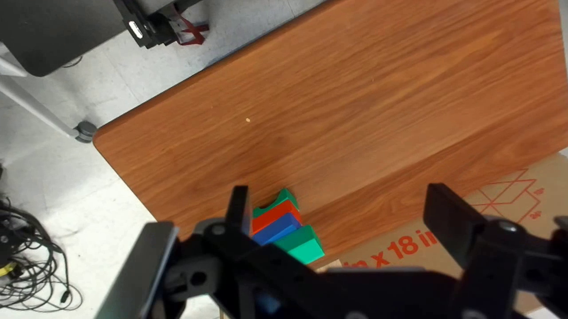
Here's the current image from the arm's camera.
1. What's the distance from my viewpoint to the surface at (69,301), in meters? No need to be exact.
The surface at (69,301) sits about 1.39 meters away.
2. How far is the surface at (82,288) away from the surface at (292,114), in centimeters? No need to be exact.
I'd say 141 centimeters.
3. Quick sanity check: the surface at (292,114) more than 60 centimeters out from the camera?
No.
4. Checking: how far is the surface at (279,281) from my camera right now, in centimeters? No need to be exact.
I'd estimate 8 centimeters.
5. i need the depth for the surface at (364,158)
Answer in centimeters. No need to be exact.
46 centimeters.
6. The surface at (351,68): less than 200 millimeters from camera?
No.
